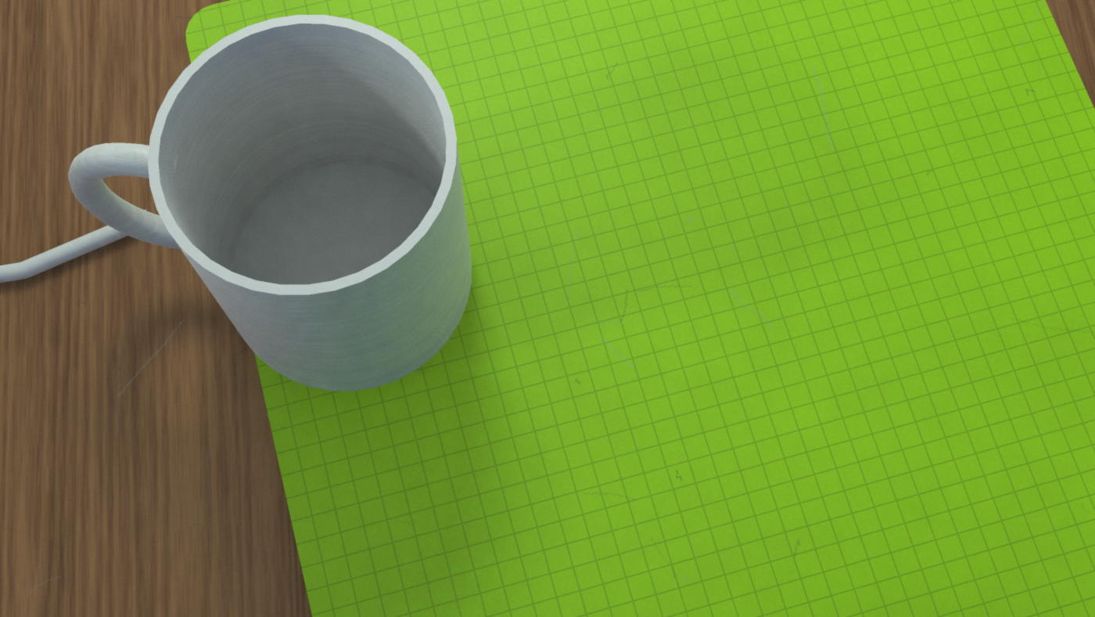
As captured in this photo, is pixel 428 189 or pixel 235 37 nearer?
pixel 235 37

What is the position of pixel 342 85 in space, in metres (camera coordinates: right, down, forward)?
(-0.066, -0.072, 0.429)

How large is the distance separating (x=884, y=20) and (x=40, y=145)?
12.75 inches

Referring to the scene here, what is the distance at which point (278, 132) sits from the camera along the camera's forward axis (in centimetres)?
45.0

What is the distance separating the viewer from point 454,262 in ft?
1.39

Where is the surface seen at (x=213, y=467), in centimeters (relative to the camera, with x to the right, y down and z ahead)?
(-11.5, 5.5, 45.6)

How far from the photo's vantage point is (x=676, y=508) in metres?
0.45

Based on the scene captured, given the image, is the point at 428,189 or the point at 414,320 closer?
the point at 414,320

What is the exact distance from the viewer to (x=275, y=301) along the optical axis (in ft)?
1.22

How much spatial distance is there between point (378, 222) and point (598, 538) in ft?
0.45

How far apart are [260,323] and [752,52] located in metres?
0.22

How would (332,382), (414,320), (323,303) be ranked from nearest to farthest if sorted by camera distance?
(323,303) < (414,320) < (332,382)

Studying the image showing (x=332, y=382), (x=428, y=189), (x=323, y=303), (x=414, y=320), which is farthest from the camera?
(x=428, y=189)

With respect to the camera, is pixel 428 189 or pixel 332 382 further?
pixel 428 189

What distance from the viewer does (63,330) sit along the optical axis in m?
0.47

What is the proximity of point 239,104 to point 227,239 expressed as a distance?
0.198 feet

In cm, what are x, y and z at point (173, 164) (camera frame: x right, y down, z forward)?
(-11.1, -4.3, 39.4)

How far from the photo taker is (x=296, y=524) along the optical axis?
448 millimetres

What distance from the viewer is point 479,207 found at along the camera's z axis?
0.49 m

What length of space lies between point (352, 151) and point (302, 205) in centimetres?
2.7

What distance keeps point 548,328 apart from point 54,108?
205 mm

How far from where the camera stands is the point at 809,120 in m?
0.50

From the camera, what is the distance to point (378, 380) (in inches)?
17.99
